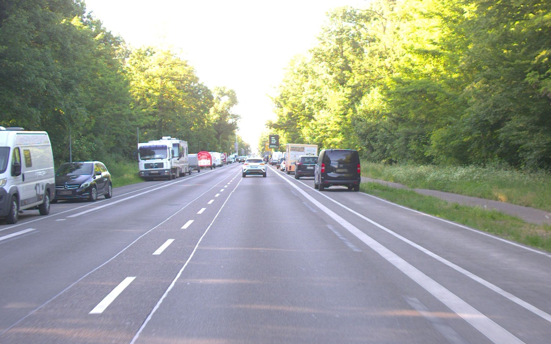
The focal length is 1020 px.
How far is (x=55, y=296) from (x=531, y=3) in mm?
25559

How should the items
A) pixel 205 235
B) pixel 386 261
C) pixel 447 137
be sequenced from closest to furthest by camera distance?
pixel 386 261
pixel 205 235
pixel 447 137

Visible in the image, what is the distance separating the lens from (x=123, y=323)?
9263 millimetres

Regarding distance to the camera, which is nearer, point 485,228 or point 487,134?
point 485,228

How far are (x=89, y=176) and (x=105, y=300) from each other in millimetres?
28637

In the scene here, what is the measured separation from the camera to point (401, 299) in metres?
10.9

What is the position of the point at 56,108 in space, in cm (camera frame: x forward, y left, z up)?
(5856, 1256, 365)

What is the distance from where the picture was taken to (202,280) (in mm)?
12464

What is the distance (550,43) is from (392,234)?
1669 centimetres

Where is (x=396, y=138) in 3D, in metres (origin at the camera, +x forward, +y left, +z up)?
(68.41, -8.12, 2.24)

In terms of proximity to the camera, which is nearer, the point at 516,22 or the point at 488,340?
the point at 488,340

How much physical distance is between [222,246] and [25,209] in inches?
402

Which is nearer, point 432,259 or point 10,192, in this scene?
point 432,259

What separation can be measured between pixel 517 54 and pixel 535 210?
5.83 m

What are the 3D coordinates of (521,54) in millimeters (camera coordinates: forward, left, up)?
(33254, -8029, 3817)

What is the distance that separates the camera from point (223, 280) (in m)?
12.5

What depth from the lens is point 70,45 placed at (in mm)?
59541

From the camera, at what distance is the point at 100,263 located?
14630 millimetres

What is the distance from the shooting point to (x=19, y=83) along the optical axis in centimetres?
4779

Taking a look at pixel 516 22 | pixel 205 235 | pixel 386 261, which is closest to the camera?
pixel 386 261

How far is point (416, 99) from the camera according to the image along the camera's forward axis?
58145 millimetres

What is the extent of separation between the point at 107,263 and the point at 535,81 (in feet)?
70.9

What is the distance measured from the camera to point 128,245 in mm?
17672
